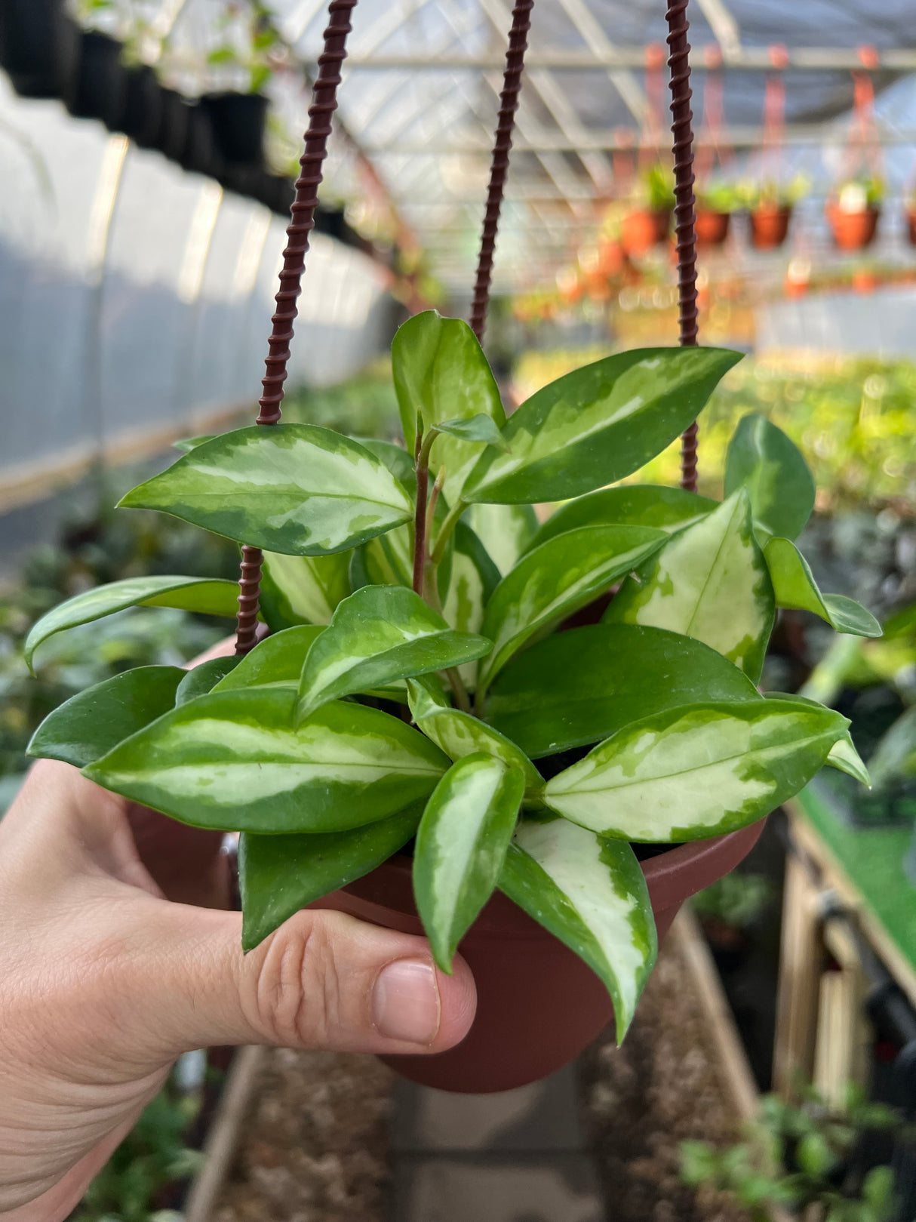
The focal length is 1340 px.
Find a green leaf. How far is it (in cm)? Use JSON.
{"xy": [272, 764], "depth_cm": 25.0}
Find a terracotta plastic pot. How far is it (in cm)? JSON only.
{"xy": [529, 971], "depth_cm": 28.2}
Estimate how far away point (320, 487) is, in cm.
26.8
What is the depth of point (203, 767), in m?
0.242
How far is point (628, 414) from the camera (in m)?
0.273
